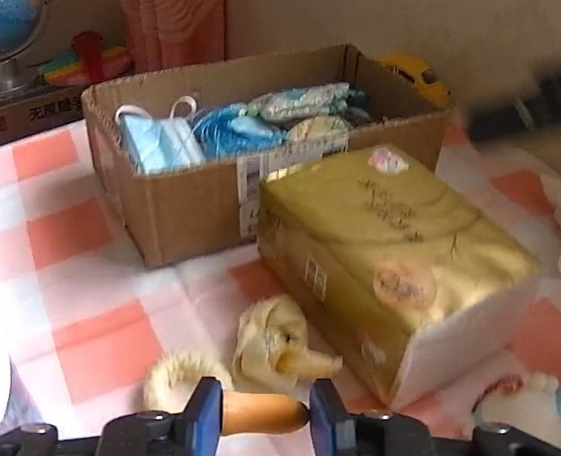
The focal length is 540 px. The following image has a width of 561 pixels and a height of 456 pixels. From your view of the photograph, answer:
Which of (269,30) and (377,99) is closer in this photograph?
(377,99)

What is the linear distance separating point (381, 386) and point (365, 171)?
12.2 cm

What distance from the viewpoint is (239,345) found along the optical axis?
0.836 ft

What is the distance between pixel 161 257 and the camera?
1.032ft

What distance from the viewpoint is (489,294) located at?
230 mm

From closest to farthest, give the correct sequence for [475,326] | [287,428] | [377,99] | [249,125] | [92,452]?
1. [92,452]
2. [287,428]
3. [475,326]
4. [249,125]
5. [377,99]

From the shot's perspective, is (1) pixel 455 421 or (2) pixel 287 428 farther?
(1) pixel 455 421

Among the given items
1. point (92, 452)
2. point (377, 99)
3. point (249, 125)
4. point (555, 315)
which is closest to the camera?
point (92, 452)

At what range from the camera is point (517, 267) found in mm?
245

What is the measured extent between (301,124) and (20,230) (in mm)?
216

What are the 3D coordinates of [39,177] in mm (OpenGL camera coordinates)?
(-194, 43, -402)

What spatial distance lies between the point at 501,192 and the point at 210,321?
252 millimetres

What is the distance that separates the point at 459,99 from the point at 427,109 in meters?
0.162

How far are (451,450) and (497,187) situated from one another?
34.8 cm

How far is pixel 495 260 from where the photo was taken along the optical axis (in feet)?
0.810

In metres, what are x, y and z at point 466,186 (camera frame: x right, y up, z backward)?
(0.145, 0.034, -0.403)

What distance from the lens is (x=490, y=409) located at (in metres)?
0.207

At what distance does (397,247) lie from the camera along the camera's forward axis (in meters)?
0.250

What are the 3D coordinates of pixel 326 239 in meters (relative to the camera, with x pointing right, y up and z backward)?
(0.022, -0.006, -0.257)

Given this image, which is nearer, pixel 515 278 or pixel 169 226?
pixel 515 278

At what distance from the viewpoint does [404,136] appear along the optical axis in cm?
35.0

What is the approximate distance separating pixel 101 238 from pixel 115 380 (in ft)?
0.387

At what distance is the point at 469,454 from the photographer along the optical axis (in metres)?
0.091
